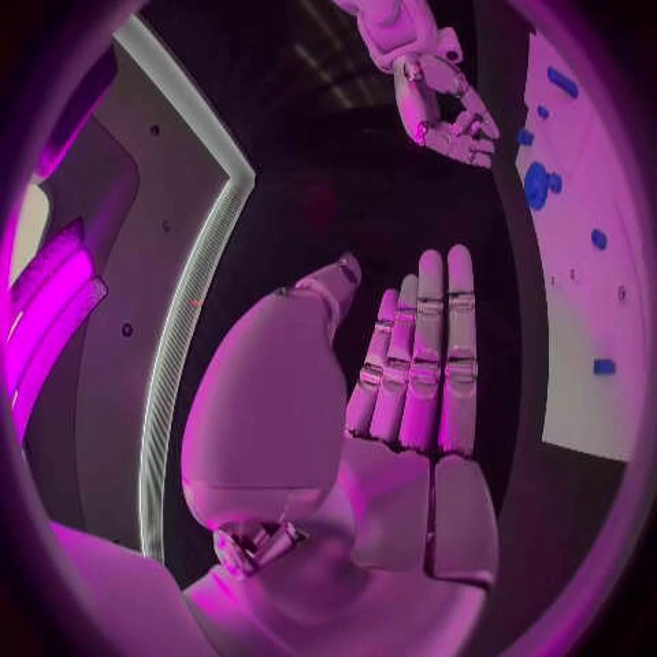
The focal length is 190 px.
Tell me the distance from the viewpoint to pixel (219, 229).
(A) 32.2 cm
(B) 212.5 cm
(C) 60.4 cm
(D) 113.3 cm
(D)
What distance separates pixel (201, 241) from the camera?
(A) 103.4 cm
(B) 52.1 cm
(A)
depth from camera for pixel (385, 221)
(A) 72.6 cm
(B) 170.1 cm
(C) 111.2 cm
(A)
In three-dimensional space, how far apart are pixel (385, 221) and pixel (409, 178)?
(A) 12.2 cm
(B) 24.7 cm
(B)
